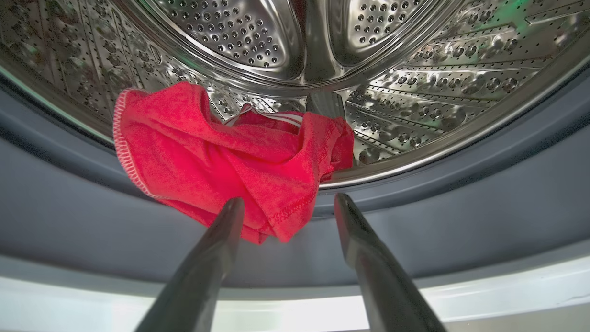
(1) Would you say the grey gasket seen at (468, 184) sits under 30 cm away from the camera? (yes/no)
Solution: yes
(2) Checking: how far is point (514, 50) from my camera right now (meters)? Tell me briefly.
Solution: Point (514, 50) lies at roughly 0.235 m from the camera.
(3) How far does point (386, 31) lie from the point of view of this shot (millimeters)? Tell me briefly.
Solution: In this image, the depth of point (386, 31) is roughly 355 mm.
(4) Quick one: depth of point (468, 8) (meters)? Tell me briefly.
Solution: From the viewpoint of this photo, point (468, 8) is 0.282 m away.
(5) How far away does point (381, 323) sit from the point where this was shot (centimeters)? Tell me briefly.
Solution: From the viewpoint of this photo, point (381, 323) is 5.8 cm away.
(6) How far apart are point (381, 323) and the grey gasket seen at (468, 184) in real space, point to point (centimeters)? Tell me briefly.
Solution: As the crow flies, point (381, 323) to the grey gasket seen at (468, 184) is 12.3 cm.
